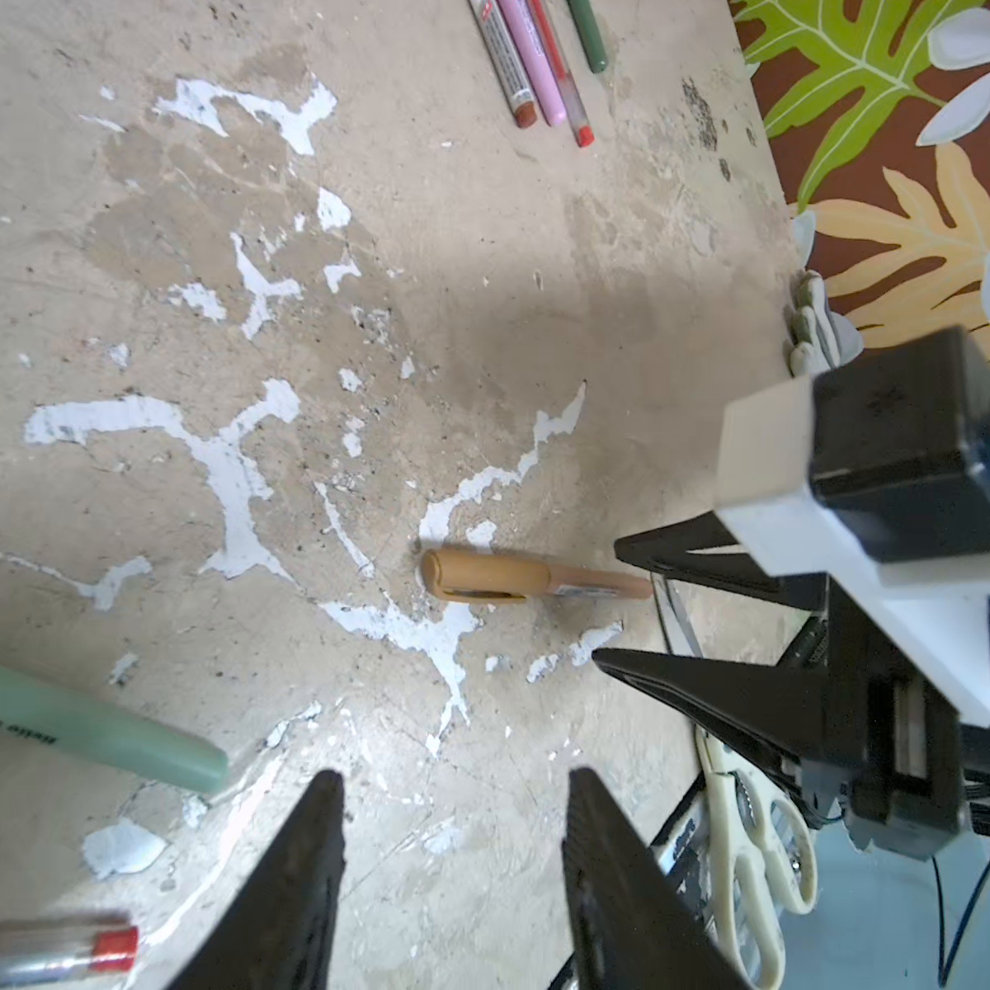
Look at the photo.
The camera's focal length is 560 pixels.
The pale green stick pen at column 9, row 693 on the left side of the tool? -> Yes
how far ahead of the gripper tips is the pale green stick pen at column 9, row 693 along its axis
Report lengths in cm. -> The approach-axis offset between the TCP and the pale green stick pen at column 9, row 693 is 2.4cm.
